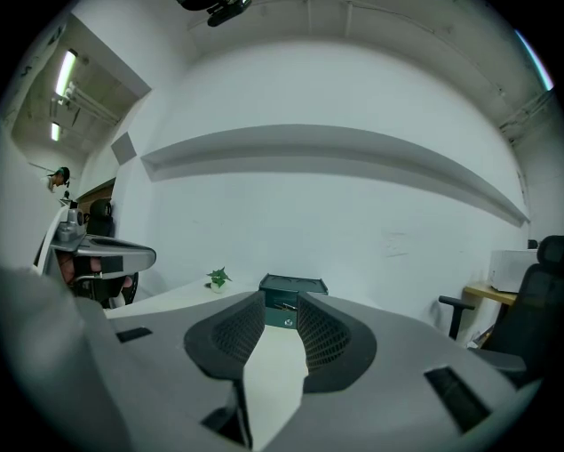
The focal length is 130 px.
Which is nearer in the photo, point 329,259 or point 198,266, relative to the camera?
point 329,259

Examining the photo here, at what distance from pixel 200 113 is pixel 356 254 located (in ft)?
3.912

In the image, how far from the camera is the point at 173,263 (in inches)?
27.52

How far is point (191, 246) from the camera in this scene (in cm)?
69.0

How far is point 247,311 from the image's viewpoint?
8.0 cm

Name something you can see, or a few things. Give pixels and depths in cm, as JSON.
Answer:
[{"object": "box", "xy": [292, 286], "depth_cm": 48.6}]

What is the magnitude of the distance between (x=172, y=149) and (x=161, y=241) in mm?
630

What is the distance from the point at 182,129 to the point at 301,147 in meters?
0.749

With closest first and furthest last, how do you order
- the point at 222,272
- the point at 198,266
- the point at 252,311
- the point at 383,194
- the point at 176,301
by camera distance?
the point at 252,311 < the point at 176,301 < the point at 222,272 < the point at 383,194 < the point at 198,266

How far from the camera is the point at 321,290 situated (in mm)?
457

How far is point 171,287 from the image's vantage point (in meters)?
0.686

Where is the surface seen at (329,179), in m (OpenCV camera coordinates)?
(0.235, -0.233, 0.627)

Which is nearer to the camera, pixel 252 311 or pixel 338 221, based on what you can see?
pixel 252 311

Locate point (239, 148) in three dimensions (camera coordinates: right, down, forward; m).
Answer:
(-0.250, -0.458, 0.699)

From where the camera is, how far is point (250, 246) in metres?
0.642

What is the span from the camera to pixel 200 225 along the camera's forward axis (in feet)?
2.278

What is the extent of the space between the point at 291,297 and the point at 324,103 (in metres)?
0.874

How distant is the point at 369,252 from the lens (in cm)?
56.7
